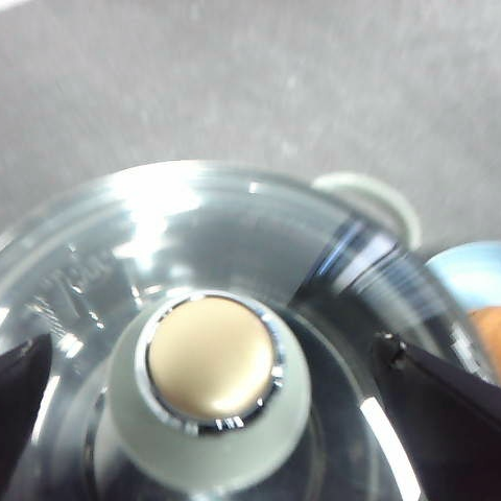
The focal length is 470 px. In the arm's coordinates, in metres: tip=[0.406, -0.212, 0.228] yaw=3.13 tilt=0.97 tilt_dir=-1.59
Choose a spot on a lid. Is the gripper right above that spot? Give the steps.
Lid: pixel (148, 235)
Going straight down, the gripper lands at: (212, 366)
Offset right in the picture ≈ -0.034 m
Offset up in the picture ≈ 0.098 m
Picture right, in the arm's axes = (cos(yaw), sin(yaw)) = (cos(3.13), sin(3.13)) = (-1.000, 0.012)
Picture up, in the arm's axes = (-sin(yaw), cos(yaw)) = (-0.012, -1.000)
Move = offset right × picture right + offset up × picture up = -0.034 × (-1.000, 0.012) + 0.098 × (-0.012, -1.000) = (0.033, -0.098) m
Goal = tip + move = (0.406, -0.212) + (0.033, -0.098) = (0.439, -0.310) m
Distance to move = √(0.033² + (-0.098)²) = 0.103 m
Lined up (within 0.02 m)? 0.103 ≥ 0.02, so no
